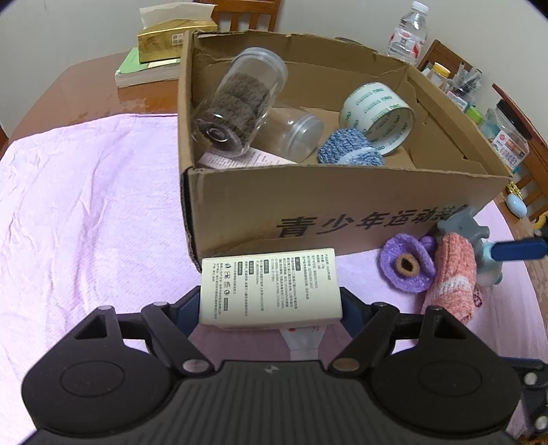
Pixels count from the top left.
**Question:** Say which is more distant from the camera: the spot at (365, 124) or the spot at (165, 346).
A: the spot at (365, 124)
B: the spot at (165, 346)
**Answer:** A

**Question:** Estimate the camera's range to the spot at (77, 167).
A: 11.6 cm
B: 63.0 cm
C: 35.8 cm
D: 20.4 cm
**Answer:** D

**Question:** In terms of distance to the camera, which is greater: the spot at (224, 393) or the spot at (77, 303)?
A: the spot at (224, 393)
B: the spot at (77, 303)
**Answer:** B

